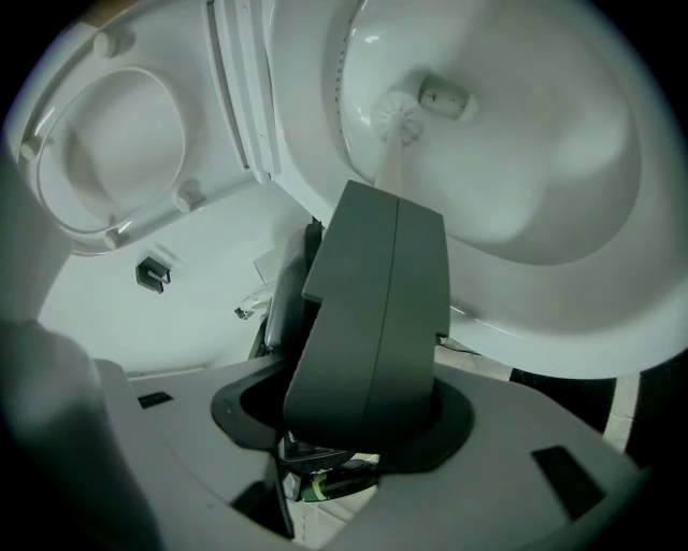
**Estimate the distance between the camera and the surface at (287,334).
a: 40.9 cm
b: 9.0 cm
c: 4.2 cm
d: 19.2 cm**
b

**Find which of the surface at (472,252) and the surface at (358,307) lies farther from the camera.
a: the surface at (472,252)
b: the surface at (358,307)**
a

**Quick one: the surface at (370,129) or the surface at (423,404), which is farther out from the camera?
a: the surface at (370,129)
b: the surface at (423,404)**
a

**Quick one: depth of the surface at (377,297)?
a: 7.8 cm
b: 14.8 cm
c: 4.1 cm**
a

**How far back from the lens is the surface at (360,306)?
a: 7.5 cm
b: 15.1 cm**
a

**Please determine how far apart the surface at (287,334) and the surface at (358,307) are.
a: 8.5 cm
b: 4.7 cm**
b

